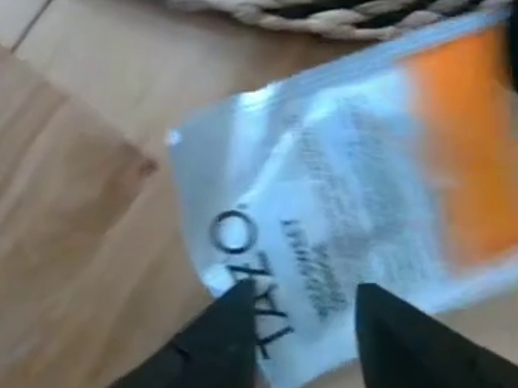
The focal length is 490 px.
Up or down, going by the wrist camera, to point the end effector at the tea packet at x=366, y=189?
Up

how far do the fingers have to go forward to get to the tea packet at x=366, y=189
0.7 in

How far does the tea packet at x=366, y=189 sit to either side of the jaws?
Right: 0.5 in

